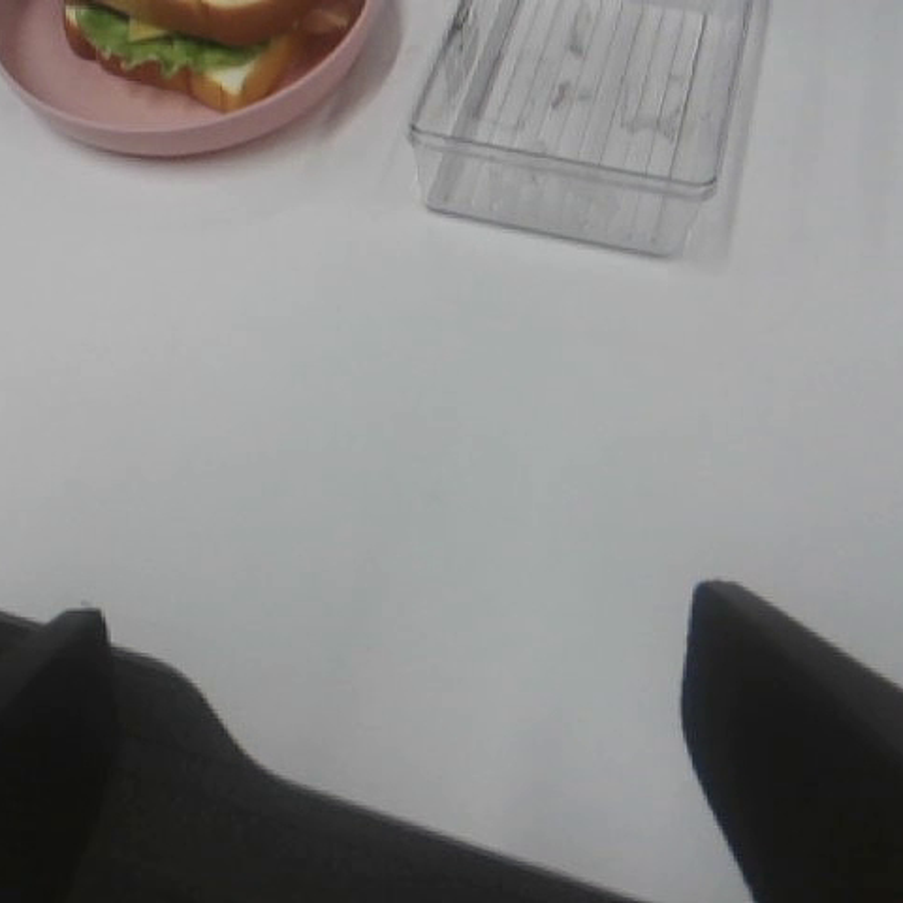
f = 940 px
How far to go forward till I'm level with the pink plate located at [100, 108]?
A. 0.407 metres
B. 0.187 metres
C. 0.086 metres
A. 0.407 metres

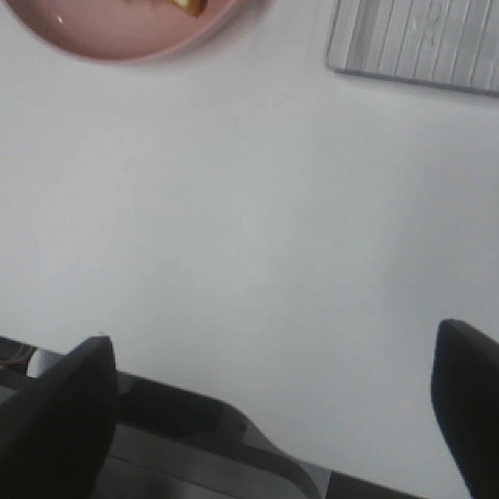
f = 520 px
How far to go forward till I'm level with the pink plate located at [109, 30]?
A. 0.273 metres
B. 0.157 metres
A. 0.273 metres

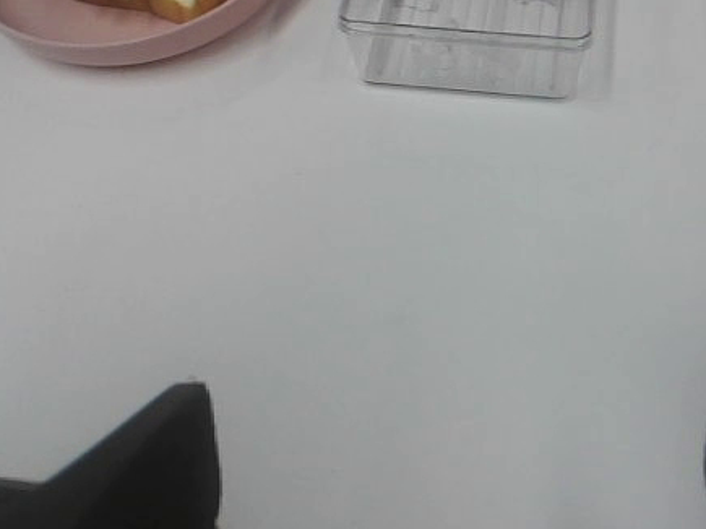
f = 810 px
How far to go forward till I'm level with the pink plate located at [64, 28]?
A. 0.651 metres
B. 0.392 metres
B. 0.392 metres

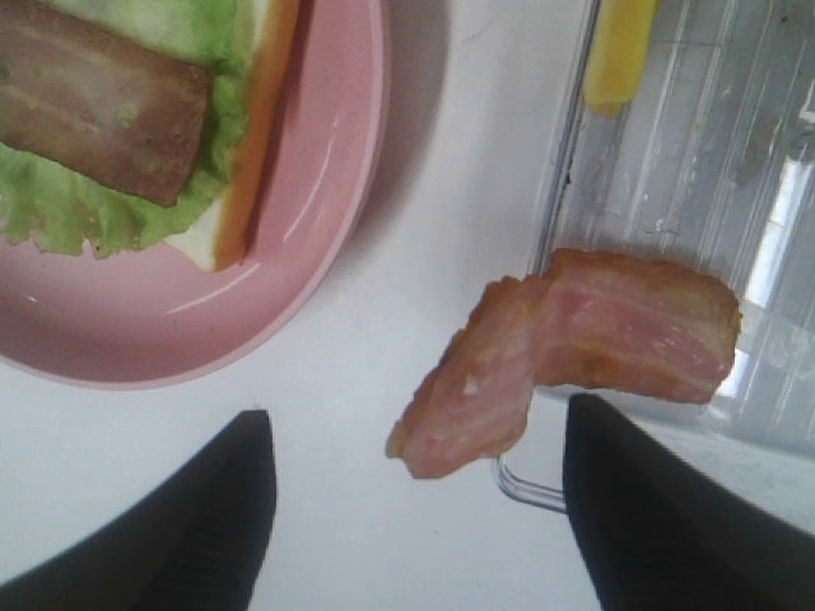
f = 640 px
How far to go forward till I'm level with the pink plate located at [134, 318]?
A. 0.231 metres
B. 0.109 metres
B. 0.109 metres

